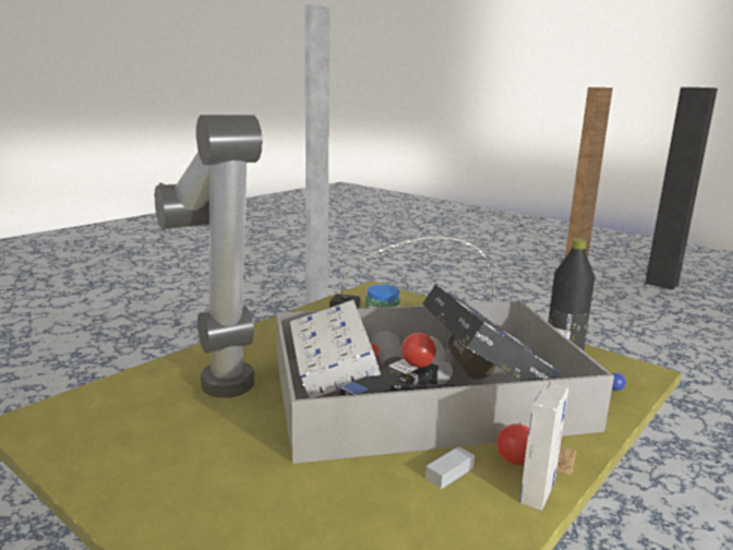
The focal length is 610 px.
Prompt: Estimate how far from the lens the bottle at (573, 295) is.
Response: 1.33 meters

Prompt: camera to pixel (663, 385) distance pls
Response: 1.36 meters

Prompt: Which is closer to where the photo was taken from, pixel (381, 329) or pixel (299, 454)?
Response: pixel (299, 454)

